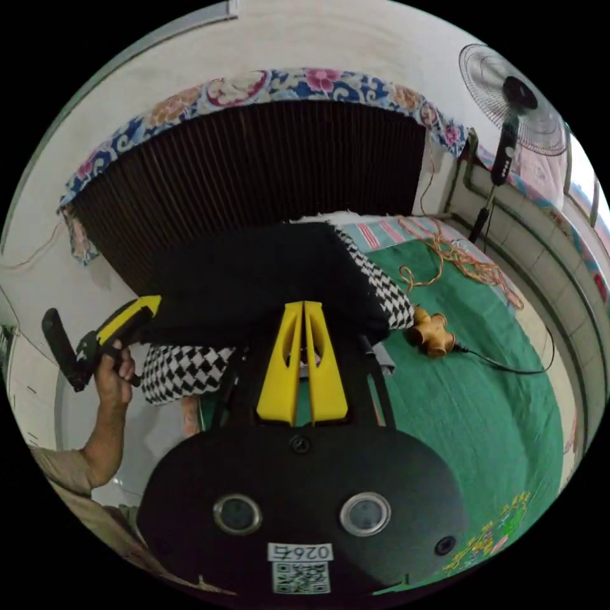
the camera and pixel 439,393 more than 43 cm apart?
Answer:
No.
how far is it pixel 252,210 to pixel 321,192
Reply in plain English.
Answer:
Close to 23.5 cm.
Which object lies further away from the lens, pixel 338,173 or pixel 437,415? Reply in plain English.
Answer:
Probably pixel 338,173.
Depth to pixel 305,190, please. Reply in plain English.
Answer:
I'd say 50.3 cm.
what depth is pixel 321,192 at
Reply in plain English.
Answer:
It's 52.3 cm away.
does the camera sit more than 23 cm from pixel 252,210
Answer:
Yes.
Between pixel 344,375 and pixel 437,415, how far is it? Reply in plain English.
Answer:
My estimate is 27.5 cm.
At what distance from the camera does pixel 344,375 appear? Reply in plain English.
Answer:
Roughly 7.2 cm from the viewpoint.
